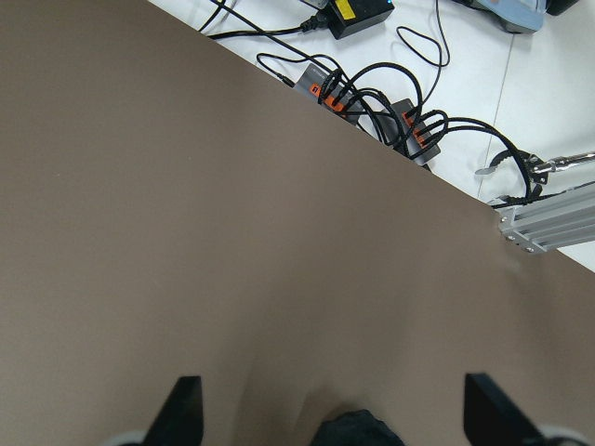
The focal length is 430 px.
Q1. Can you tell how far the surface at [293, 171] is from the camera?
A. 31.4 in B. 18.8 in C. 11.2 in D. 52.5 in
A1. B

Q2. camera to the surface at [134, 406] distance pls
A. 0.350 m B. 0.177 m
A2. A

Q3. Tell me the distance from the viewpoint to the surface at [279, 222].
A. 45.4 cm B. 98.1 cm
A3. A

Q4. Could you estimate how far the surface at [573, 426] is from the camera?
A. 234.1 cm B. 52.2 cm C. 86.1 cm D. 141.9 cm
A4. B

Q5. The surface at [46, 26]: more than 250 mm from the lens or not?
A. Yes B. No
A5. A

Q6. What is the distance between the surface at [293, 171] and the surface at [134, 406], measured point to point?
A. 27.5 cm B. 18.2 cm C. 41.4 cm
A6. A

